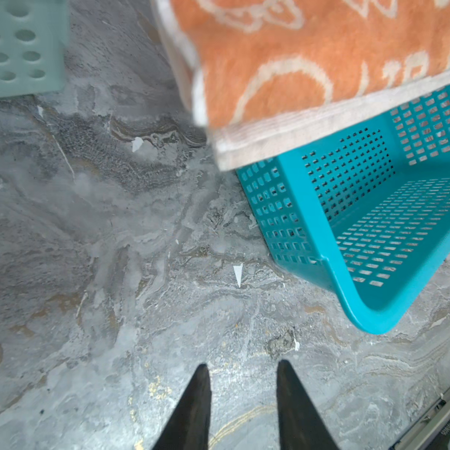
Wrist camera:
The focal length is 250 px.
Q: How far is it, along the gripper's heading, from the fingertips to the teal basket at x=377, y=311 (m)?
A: 0.057 m
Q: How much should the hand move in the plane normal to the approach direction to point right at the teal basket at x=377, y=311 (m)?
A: right 0.085 m, then down 0.024 m
